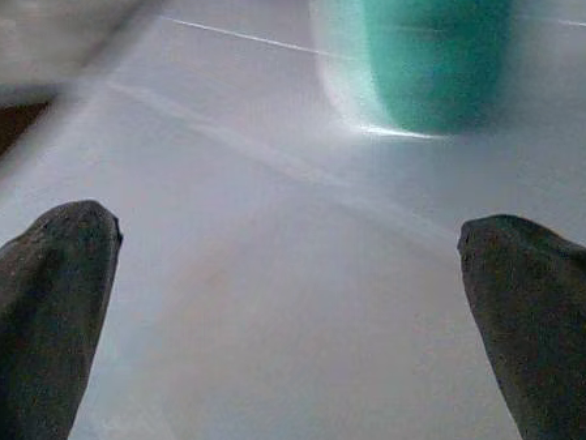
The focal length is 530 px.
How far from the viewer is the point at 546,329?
0.259 feet

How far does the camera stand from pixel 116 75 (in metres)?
0.400

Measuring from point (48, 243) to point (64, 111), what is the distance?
30.9 cm

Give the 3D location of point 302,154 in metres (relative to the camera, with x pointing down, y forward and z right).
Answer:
(-0.031, 0.254, 0.004)

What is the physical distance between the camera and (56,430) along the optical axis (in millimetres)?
72

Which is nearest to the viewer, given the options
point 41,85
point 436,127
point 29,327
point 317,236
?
point 29,327

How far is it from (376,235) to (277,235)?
37mm

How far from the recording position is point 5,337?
0.195 feet

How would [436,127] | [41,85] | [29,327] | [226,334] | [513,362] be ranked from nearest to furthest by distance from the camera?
[29,327]
[513,362]
[226,334]
[436,127]
[41,85]

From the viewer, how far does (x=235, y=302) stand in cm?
17.2

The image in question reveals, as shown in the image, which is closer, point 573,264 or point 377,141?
point 573,264

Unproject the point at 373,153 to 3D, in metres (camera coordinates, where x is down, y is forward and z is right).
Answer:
(-0.030, 0.245, 0.037)

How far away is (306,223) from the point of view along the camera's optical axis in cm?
20.8

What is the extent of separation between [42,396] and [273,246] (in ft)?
0.438

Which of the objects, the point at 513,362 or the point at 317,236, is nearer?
the point at 513,362

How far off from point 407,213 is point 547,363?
0.131 metres

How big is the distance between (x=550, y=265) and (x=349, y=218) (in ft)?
0.425

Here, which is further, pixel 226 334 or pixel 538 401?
pixel 226 334

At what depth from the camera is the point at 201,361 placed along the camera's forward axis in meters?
0.153

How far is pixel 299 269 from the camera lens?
0.607 feet

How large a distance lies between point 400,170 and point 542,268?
6.04 inches

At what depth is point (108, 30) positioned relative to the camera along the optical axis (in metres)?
0.522

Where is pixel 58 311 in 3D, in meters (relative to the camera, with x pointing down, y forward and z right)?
(0.013, 0.071, -0.032)
